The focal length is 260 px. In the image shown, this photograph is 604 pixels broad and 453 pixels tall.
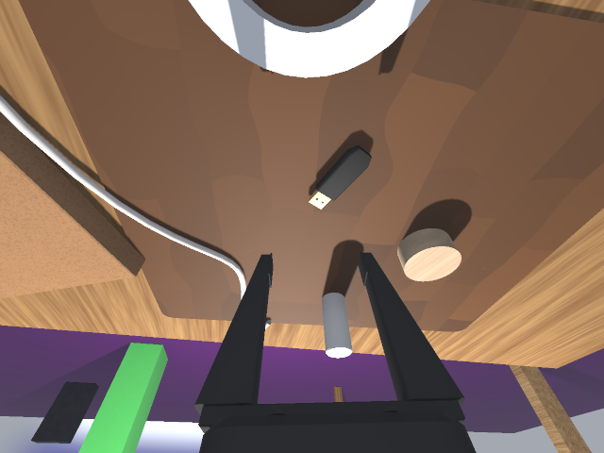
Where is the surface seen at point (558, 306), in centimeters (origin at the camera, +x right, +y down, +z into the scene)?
(29.8, 9.3, 30.2)

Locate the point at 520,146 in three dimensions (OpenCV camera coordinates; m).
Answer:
(0.140, -0.051, 0.167)

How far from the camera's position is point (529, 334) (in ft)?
1.149

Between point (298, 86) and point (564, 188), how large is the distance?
0.204 meters

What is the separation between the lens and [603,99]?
0.148 meters

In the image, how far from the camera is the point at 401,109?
15.0 cm

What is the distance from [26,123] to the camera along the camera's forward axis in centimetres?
15.2

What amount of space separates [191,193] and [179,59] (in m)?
0.085

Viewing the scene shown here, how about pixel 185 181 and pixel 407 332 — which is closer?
pixel 407 332

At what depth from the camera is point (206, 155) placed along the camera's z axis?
0.168 metres

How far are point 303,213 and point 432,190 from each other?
0.316 feet

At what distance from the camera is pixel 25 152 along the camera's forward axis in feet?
0.511

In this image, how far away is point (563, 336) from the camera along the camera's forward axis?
1.165 feet

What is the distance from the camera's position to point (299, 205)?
0.196 meters

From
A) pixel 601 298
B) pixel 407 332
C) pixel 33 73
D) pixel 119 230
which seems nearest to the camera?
pixel 407 332

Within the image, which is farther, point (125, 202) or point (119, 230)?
point (119, 230)
